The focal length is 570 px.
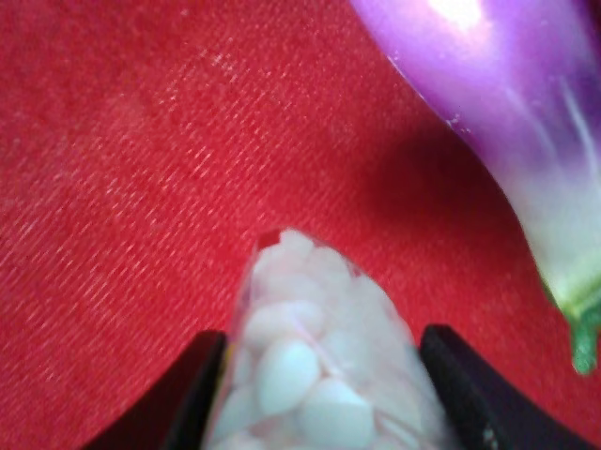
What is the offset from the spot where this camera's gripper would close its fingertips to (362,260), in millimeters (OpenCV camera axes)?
(16, -19, 75)

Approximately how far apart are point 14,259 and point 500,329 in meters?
0.173

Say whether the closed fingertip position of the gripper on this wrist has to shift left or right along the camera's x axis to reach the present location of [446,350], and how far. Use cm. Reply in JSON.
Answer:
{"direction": "right", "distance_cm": 2.3}

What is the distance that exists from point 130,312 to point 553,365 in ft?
0.506

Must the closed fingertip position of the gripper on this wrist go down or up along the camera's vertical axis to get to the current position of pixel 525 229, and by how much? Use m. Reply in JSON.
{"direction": "up", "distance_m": 0.030}

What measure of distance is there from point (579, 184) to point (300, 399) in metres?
0.112

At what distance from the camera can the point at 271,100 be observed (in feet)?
0.610

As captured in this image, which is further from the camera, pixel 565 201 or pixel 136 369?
pixel 136 369

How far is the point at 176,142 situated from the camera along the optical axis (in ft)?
0.623

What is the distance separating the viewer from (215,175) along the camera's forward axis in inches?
7.59

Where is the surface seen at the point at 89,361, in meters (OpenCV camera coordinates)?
(-0.079, 0.049, 0.211)

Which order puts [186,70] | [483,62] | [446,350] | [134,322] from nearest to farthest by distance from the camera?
[446,350] < [483,62] < [186,70] < [134,322]

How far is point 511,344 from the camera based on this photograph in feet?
0.678

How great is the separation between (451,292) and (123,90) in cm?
13.0

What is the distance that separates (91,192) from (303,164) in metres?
0.073

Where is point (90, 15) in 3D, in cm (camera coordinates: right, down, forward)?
(-6.7, -6.7, 18.0)

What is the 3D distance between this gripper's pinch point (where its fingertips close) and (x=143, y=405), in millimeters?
44

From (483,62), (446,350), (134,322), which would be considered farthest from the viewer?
(134,322)

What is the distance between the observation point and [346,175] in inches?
7.55

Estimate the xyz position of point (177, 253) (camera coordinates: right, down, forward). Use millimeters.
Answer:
(-45, 9, 200)

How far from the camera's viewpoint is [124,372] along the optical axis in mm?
212

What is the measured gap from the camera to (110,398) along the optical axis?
21.5cm

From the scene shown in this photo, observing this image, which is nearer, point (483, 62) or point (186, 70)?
point (483, 62)

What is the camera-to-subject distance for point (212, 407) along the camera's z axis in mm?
104

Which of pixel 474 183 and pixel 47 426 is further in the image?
pixel 47 426

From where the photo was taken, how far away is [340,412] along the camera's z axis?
7.2 centimetres

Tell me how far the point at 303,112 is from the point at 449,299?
0.272ft
